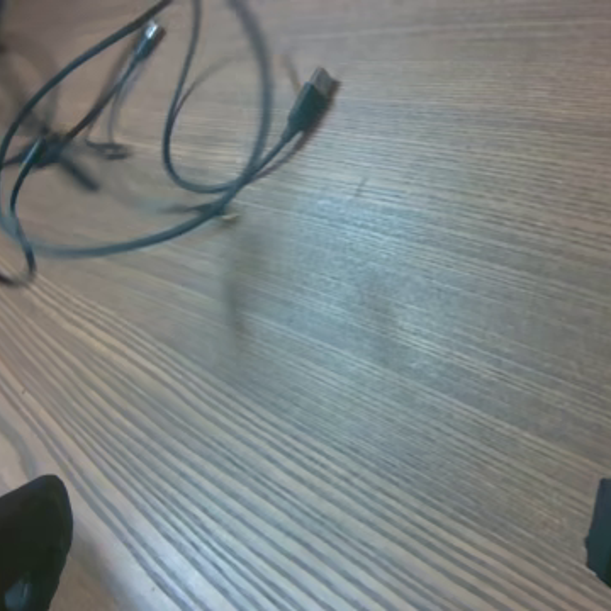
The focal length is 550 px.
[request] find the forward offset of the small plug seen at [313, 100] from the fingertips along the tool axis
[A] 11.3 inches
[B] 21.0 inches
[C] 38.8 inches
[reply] A
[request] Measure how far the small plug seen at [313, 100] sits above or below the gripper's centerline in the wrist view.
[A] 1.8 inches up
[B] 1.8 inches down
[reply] A
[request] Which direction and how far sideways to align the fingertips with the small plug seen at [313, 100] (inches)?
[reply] 0.7 inches to the left
